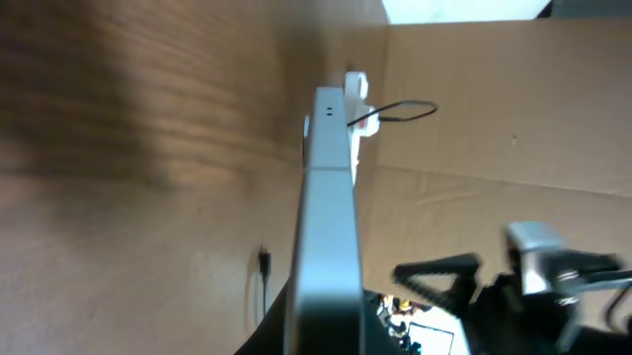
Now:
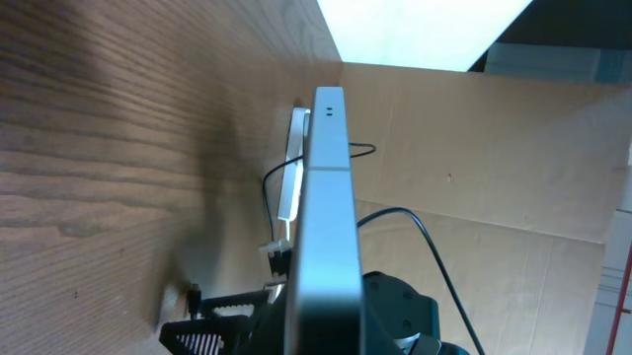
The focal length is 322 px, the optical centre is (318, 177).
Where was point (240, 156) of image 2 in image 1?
[298, 121]
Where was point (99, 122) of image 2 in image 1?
[171, 78]
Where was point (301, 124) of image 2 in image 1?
[356, 88]
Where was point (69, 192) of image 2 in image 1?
[150, 148]
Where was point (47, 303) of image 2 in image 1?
[141, 254]
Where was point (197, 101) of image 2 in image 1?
[257, 60]
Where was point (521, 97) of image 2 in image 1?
[605, 41]
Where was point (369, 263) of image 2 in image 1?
[426, 236]
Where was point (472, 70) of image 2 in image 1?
[541, 16]
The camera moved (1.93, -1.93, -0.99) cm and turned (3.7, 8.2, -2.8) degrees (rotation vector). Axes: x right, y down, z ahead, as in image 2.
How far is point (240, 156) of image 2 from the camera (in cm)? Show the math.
Match in image 1: (298, 121)
Lens distortion: small
With the camera's turn undone = (298, 121) rotated by (-3.7, -8.2, 2.8) degrees = (254, 139)
Shift in y = 139 - 156 = -17 px
Pixels from centre = 139 - 177 = -38 px
Depth = (focal length · move down - pixels from centre · move ahead) / shift = (322 · (-1.93) - (-38) · (-0.99)) / (-17) = (-621.46 - 37.62) / (-17) = -659.08 / (-17) = 38.8 cm
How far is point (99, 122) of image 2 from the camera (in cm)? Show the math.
Match in image 1: (171, 78)
Lens distortion: small
With the camera's turn undone = (171, 78) rotated by (-3.7, -8.2, 2.8) degrees = (120, 85)
Shift in y = 85 - 122 = -37 px
Pixels from centre = 85 - 177 = -92 px
Depth = (focal length · move down - pixels from centre · move ahead) / shift = (322 · (-1.93) - (-92) · (-0.99)) / (-37) = (-621.46 - 91.08) / (-37) = -712.54 / (-37) = 19.3 cm
